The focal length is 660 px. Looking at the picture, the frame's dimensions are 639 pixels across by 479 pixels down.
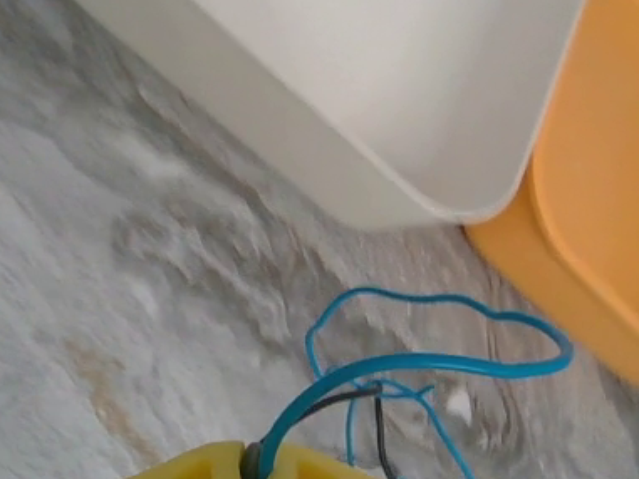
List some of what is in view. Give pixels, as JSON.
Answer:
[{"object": "blue cable", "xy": [401, 360]}]

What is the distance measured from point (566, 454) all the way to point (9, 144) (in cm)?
37.9

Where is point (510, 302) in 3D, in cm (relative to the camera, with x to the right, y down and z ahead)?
(11.9, 4.0, 43.1)

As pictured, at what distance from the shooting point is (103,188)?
285 mm

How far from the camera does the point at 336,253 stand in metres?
0.357

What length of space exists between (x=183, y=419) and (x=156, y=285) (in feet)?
0.201

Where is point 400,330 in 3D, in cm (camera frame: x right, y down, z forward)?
(4.4, 5.1, 37.4)

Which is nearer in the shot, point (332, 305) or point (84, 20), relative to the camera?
point (84, 20)

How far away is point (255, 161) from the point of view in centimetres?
33.6

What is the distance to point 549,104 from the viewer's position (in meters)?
0.356

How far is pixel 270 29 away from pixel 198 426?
0.685 ft

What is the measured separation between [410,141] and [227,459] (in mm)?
327

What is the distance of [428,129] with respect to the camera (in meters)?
0.398

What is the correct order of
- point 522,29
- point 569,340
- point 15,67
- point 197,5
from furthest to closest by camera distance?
1. point 569,340
2. point 522,29
3. point 15,67
4. point 197,5

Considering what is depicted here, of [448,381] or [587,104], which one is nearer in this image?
[448,381]

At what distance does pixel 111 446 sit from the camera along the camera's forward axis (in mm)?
270

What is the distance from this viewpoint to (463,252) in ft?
1.358

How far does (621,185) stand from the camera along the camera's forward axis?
1.691 ft
